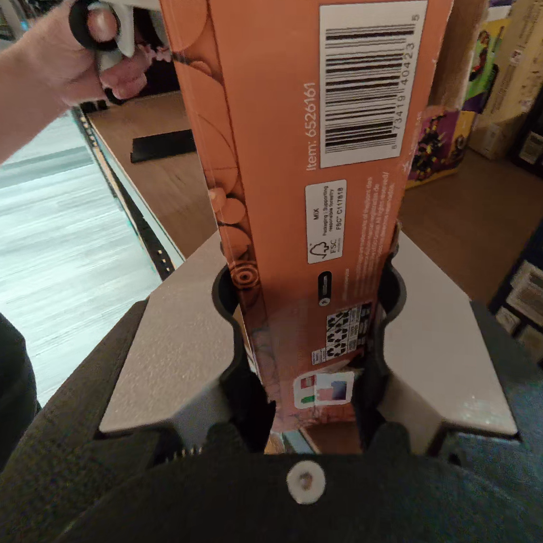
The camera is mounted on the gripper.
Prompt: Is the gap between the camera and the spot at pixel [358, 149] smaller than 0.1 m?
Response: yep

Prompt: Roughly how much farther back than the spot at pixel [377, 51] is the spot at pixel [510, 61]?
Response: 0.254 m

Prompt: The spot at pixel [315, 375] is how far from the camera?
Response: 0.144 m

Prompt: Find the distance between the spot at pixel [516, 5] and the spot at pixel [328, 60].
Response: 0.409 m

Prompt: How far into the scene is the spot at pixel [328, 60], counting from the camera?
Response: 0.065 m

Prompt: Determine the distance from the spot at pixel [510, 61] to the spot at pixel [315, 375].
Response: 0.411 m

